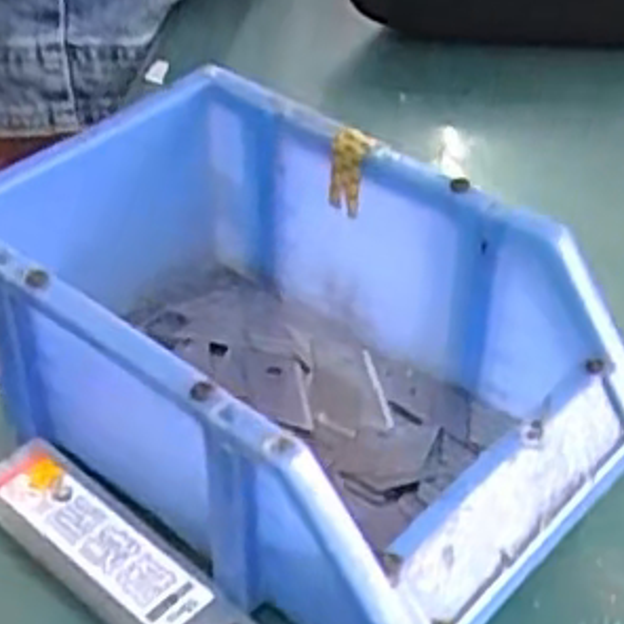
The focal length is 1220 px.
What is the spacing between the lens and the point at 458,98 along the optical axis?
1.933 ft

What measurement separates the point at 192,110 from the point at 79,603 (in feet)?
0.560

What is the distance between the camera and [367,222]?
15.29 inches

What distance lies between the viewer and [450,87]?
0.591 metres

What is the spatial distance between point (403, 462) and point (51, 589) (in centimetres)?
10.8

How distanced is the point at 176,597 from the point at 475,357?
4.84 inches

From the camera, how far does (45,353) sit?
353 mm

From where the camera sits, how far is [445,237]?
367 millimetres

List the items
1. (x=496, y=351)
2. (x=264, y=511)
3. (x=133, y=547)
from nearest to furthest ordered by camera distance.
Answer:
(x=264, y=511)
(x=133, y=547)
(x=496, y=351)

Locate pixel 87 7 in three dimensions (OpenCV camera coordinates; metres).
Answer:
(-0.107, -0.145, 0.579)

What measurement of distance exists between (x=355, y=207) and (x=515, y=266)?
0.060 metres

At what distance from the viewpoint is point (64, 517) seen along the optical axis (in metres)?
0.348

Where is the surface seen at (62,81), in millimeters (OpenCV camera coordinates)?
(-118, -109, 576)

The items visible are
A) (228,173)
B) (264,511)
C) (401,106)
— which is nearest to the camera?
(264,511)

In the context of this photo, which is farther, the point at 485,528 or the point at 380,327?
the point at 380,327

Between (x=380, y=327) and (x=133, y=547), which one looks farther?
(x=380, y=327)

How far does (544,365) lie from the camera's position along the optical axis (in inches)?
14.39

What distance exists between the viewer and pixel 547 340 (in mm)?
361

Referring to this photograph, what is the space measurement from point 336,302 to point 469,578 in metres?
0.140

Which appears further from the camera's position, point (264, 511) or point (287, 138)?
point (287, 138)

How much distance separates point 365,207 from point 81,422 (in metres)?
0.110

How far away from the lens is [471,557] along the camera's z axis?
0.307 meters

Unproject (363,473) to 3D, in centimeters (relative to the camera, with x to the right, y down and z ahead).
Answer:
(1.6, 4.8, 36.8)
